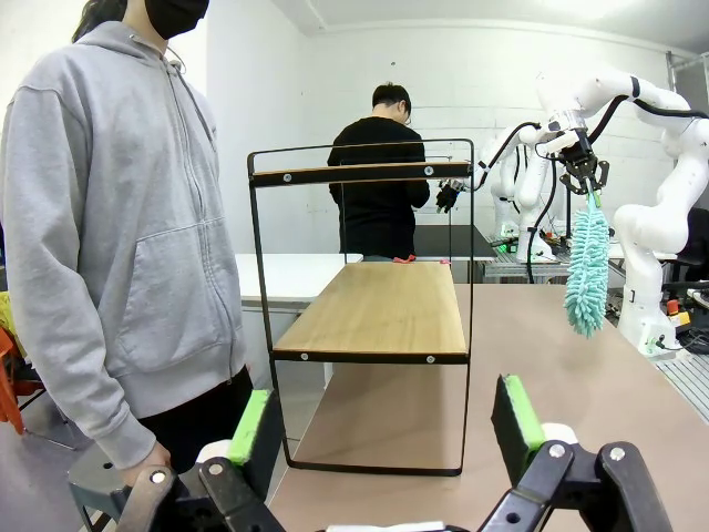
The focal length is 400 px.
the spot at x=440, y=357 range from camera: 0.38 m
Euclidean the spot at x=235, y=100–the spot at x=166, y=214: 1.96 m
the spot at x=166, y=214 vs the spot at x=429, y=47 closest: The spot at x=166, y=214
